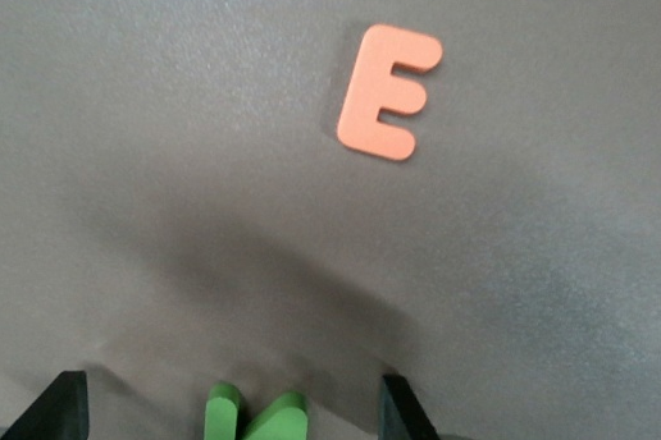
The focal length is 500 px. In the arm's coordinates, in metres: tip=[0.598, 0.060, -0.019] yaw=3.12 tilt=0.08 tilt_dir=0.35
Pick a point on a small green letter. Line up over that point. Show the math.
Small green letter: at (274, 435)
Going straight down, the gripper lands at: (234, 398)
Offset right in the picture ≈ 0.015 m
Offset up in the picture ≈ 0.000 m
Picture right, in the arm's axes = (cos(yaw), sin(yaw)) = (cos(3.12), sin(3.12)) = (-1.000, 0.022)
Picture up, in the arm's axes = (-sin(yaw), cos(yaw)) = (-0.022, -1.000)
Move = offset right × picture right + offset up × picture up = 0.015 × (-1.000, 0.022) + 0.000 × (-0.022, -1.000) = (-0.015, 0.000) m
Goal = tip + move = (0.598, 0.060) + (-0.015, 0.000) = (0.583, 0.060) m
Distance to move = √((-0.015)² + 0.000²) = 0.015 m
Lined up before the move (within 0.02 m)? 0.015 < 0.02, so yes
